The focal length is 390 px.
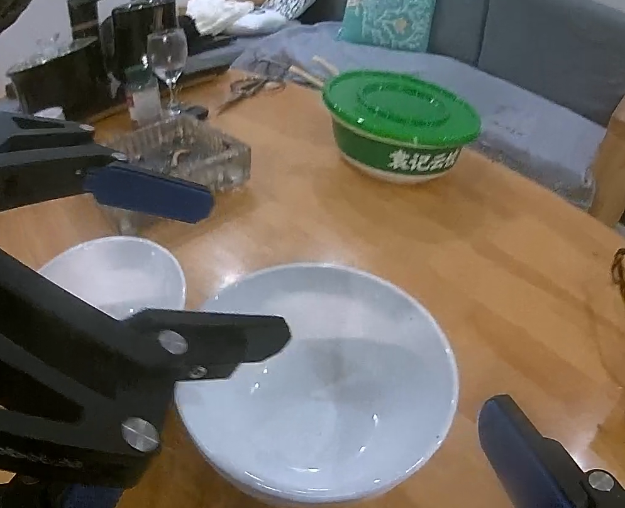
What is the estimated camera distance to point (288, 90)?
64.1 centimetres

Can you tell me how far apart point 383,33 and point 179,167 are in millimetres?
1364

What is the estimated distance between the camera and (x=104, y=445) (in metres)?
0.06

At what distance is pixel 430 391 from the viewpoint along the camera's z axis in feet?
0.53

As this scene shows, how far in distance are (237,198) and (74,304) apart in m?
0.32

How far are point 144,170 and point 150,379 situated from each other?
9.9cm

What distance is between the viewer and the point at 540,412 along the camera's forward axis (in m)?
0.21

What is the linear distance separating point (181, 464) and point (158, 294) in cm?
10.6

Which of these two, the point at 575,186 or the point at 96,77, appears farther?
the point at 575,186

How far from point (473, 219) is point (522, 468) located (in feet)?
1.08

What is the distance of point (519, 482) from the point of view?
0.08m

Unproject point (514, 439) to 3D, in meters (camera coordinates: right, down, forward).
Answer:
(0.054, 0.048, 0.083)

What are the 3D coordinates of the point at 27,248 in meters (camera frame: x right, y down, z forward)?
(-0.295, -0.012, 0.322)

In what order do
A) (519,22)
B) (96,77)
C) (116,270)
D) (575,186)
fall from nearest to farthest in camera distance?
(116,270) < (96,77) < (575,186) < (519,22)

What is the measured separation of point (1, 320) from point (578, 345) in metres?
0.35

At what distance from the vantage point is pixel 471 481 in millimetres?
184

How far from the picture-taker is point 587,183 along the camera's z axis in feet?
2.37

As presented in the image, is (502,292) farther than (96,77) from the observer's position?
No

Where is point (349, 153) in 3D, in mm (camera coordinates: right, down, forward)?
(40, -108, 407)

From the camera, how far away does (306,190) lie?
0.40 metres

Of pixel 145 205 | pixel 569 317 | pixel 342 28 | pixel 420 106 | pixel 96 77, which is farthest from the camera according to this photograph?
pixel 342 28

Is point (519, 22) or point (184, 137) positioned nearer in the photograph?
point (184, 137)

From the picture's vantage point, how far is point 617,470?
0.17 metres
